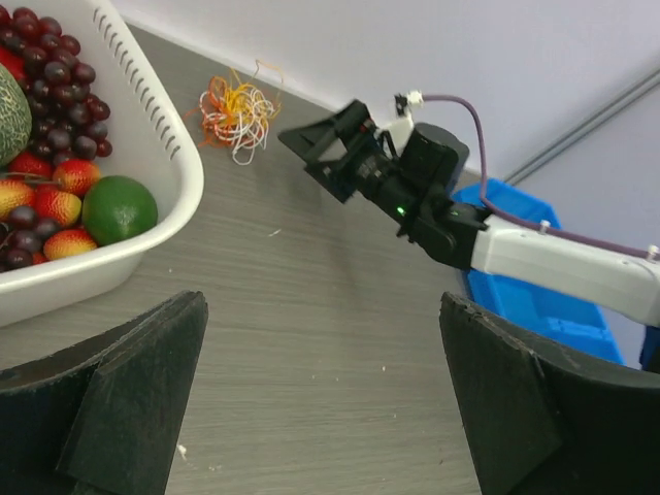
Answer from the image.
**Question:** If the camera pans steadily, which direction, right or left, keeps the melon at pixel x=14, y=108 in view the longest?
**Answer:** Left

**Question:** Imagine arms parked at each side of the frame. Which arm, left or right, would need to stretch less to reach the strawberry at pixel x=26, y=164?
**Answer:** Left

